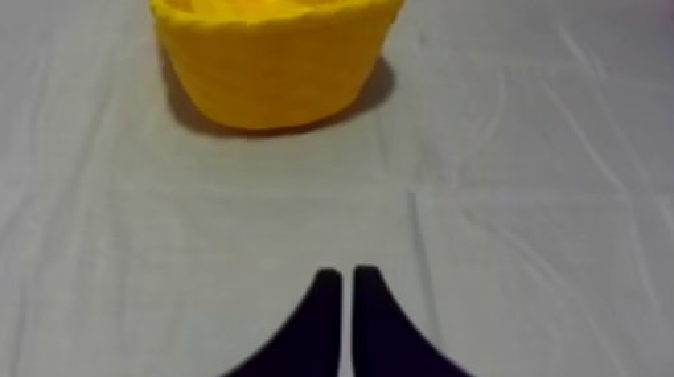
Input: Range to pixel (x=459, y=322)?
Output: Around 28.4 centimeters.
Input: Judge whether pixel (x=629, y=135) lies more than 70 centimeters away from the camera.
Output: No.
Input: Distance of pixel (x=190, y=23) relative to the yellow basket located at (x=292, y=73)?
Output: Around 7.4 centimeters.
Input: Need the camera-distance difference: pixel (x=537, y=5) minus pixel (x=623, y=179).
Output: Around 17.5 centimeters.
Input: i need the depth for the yellow basket located at (x=292, y=73)
Output: Around 31.8 centimeters.
Input: Compare the depth of pixel (x=190, y=23) and pixel (x=668, y=86). Which is farther?
Output: Pixel (x=668, y=86).
Input: Is it more than 10 centimeters from the camera to pixel (x=304, y=48)?
Output: Yes.
